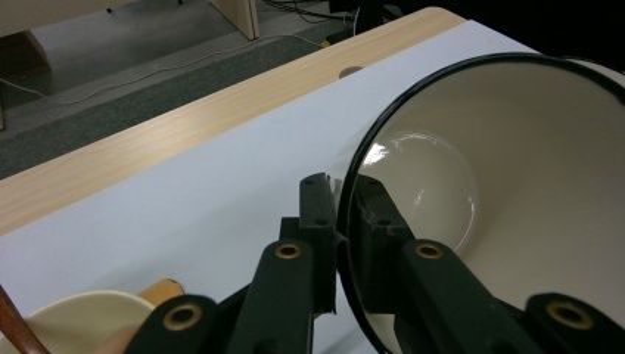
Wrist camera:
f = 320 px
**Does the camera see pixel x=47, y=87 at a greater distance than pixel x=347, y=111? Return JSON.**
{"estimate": true}

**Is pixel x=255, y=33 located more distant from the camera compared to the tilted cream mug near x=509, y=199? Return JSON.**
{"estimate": true}

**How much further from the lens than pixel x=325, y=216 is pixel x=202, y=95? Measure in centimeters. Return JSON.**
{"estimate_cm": 134.4}

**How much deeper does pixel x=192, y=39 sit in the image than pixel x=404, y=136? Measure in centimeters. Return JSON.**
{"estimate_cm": 154.7}

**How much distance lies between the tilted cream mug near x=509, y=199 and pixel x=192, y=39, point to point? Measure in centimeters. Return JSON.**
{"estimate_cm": 188.4}

